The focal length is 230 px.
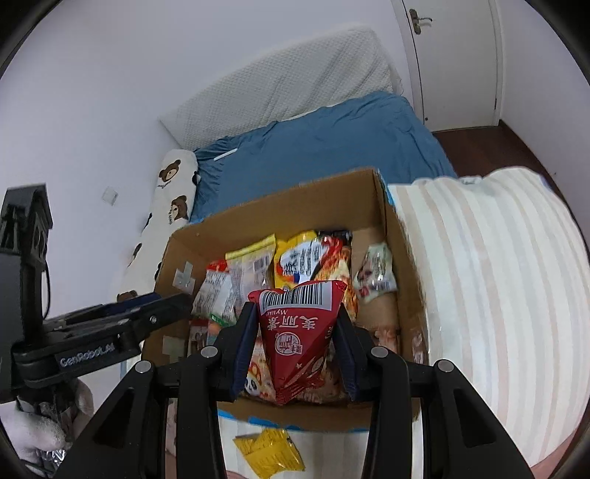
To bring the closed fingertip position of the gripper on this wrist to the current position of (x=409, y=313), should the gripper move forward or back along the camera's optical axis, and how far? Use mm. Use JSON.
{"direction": "forward", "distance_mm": 59}

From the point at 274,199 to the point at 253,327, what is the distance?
0.662ft

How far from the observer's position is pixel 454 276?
0.718 ft

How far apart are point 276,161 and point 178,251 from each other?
866mm

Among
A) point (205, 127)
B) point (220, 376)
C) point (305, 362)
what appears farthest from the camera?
point (205, 127)

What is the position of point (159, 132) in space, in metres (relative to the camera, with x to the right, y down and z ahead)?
(-0.935, -0.813, 1.242)

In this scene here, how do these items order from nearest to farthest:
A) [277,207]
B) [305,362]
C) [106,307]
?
[305,362] < [106,307] < [277,207]

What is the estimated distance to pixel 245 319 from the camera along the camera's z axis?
101 millimetres

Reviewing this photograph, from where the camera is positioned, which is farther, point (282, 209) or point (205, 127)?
point (205, 127)

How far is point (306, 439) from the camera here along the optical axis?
0.212 meters

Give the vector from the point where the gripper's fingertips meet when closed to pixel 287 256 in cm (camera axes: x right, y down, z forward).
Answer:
(-1.0, -2.6, 18.8)

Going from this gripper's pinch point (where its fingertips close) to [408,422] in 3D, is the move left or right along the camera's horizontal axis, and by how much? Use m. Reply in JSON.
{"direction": "right", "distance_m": 0.031}

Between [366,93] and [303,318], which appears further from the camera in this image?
[366,93]

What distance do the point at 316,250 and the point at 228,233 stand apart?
0.137 metres

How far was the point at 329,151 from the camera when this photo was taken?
979 mm

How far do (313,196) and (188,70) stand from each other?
1.439 m

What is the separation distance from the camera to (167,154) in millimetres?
1247

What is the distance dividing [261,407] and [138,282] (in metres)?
0.874

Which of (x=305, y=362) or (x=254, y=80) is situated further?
(x=254, y=80)

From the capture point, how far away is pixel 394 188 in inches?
13.00

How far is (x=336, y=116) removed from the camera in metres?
1.088

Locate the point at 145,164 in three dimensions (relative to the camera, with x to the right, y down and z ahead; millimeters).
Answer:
(-913, -526, 1124)

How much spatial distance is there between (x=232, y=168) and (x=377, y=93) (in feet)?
3.219

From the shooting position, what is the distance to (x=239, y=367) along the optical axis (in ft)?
0.254

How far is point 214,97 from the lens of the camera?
3.784ft

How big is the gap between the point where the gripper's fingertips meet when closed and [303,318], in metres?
0.027

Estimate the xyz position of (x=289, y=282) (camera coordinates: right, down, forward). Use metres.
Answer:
(-0.005, 0.042, 0.283)
